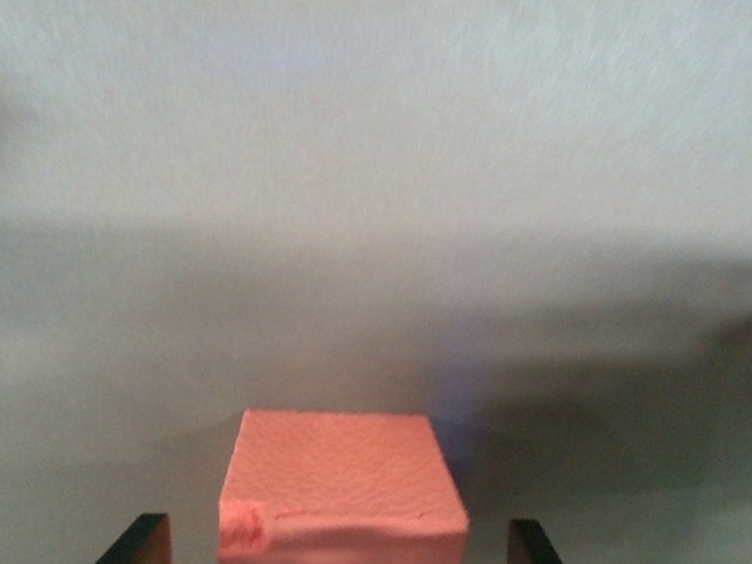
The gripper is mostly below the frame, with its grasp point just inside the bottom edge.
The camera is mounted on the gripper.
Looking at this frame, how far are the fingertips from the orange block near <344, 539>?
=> Roughly 36mm.
